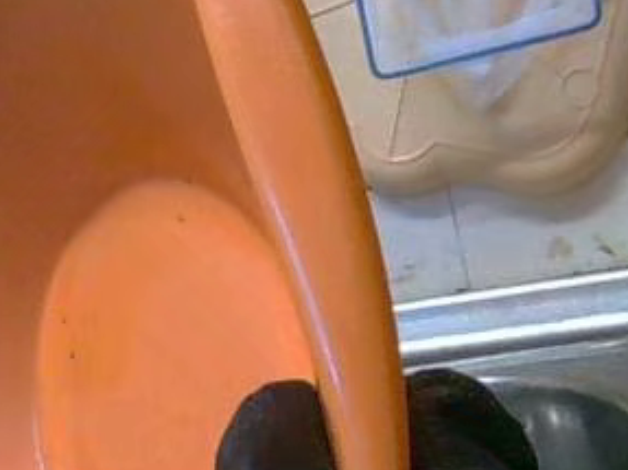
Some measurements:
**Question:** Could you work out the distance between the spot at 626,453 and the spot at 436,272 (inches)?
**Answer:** 8.0 in

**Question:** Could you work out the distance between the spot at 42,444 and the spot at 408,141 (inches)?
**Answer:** 15.5 in

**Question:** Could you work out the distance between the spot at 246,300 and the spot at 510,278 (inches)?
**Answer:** 17.8 in

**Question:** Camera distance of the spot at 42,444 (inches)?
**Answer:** 8.0 in

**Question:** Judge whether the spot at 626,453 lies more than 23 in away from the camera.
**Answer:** No

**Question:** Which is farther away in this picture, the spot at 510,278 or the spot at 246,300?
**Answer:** The spot at 510,278

